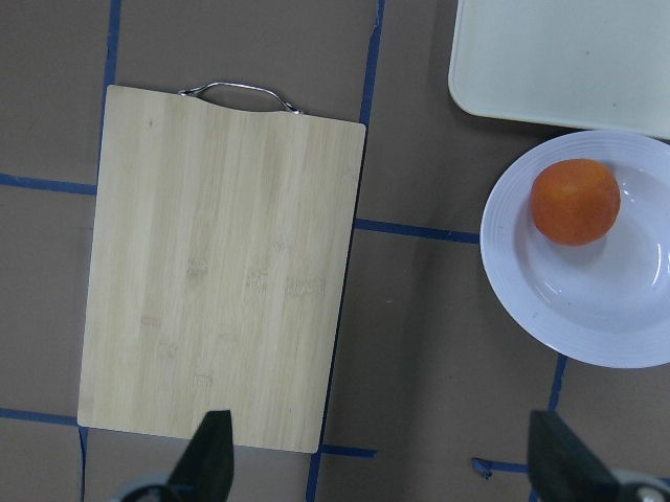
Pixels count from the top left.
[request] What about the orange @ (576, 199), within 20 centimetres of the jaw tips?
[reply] nope
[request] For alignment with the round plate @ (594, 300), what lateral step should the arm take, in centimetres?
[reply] That's 25.1 centimetres to the right.
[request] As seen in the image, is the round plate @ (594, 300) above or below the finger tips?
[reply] In the image, the round plate @ (594, 300) is above the finger tips.
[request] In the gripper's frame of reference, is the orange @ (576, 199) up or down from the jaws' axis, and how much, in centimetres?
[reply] Go 7.6 centimetres up.
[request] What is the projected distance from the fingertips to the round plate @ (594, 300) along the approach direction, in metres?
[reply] About 0.336 metres.
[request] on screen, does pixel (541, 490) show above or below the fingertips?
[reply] Pixel (541, 490) appears below the fingertips in the photo.
